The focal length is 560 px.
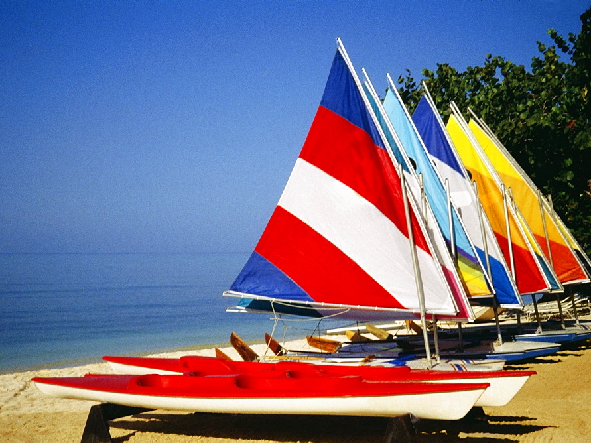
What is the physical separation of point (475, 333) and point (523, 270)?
208 centimetres

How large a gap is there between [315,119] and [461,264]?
4390mm

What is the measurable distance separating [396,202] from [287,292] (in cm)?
267

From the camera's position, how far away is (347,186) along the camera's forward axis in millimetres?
10611

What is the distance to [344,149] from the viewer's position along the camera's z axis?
425 inches

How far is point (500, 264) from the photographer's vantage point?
12.8 m

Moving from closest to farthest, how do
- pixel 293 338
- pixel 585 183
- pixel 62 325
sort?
pixel 585 183 < pixel 293 338 < pixel 62 325

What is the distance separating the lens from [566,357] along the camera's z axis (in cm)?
1425

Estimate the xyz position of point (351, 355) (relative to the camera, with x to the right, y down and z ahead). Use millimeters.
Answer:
(1112, 2647, 11057)

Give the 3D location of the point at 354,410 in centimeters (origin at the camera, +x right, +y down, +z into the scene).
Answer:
(71, 227, 674)

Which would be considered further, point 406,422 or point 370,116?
point 370,116

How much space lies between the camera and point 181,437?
8060mm

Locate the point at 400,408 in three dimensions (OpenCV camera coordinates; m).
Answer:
(1.22, 2.19, 6.55)

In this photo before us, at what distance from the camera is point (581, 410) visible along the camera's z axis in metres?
8.56

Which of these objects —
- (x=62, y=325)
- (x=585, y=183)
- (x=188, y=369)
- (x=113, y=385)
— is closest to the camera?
(x=113, y=385)

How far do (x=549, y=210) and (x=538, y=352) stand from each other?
6.44 meters

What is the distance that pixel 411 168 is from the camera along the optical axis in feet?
35.0

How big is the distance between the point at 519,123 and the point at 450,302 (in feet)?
50.2

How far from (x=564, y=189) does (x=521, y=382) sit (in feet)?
53.5

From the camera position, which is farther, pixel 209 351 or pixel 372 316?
pixel 209 351

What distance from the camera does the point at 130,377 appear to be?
27.3 feet

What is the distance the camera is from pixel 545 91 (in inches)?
906

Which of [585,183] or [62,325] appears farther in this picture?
[62,325]
